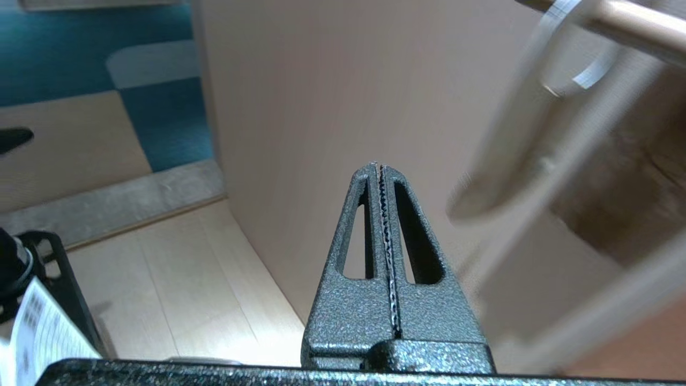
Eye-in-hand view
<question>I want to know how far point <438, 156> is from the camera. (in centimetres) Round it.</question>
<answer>In camera coordinates, point <438, 156> has a depth of 36 cm.</answer>
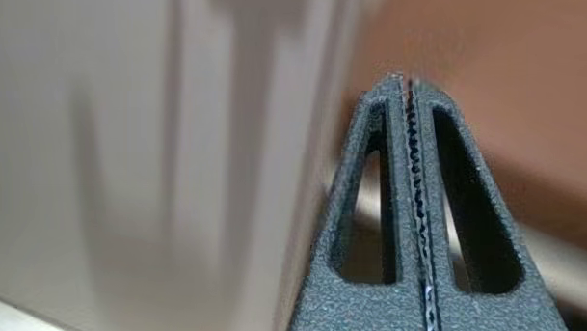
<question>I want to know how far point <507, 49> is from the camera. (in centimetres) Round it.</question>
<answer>In camera coordinates, point <507, 49> has a depth of 74 cm.</answer>
